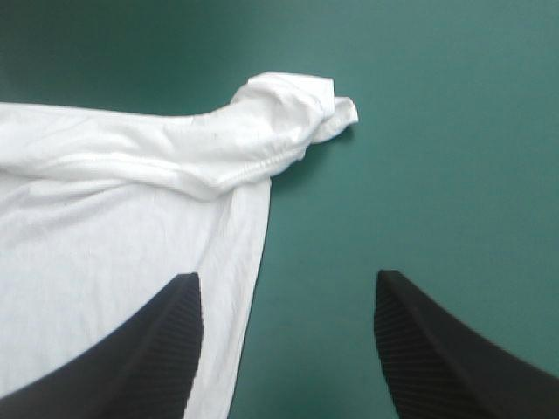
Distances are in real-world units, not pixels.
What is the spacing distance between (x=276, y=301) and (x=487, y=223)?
19.7 centimetres

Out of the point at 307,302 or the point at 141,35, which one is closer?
the point at 307,302

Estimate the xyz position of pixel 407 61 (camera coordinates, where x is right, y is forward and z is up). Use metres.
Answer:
(0.136, 0.460, 0.135)

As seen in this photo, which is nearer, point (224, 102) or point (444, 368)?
point (444, 368)

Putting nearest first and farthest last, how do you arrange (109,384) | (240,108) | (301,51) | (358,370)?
(109,384)
(358,370)
(240,108)
(301,51)

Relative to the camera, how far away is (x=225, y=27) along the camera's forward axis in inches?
19.16

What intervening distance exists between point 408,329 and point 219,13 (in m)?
0.47

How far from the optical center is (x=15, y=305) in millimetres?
352

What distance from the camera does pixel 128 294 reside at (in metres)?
0.36

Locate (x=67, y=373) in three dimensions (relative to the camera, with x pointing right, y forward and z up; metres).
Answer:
(-0.036, 0.074, -0.031)

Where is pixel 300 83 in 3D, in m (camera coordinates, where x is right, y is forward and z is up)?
(0.020, 0.383, 0.094)

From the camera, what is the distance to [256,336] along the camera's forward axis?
1.135ft

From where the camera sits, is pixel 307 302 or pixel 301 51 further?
pixel 301 51

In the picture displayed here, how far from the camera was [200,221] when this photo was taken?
1.269 ft

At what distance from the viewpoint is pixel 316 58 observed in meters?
0.47

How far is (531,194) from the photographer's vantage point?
391 mm

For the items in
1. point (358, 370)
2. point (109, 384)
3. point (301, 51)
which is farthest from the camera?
point (301, 51)

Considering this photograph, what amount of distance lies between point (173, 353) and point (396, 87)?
403 mm

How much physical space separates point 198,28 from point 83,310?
0.32 metres

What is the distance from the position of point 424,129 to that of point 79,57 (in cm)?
37.2

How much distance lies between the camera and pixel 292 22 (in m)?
0.49

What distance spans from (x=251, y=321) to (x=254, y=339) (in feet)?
0.04

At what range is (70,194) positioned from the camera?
39.0cm
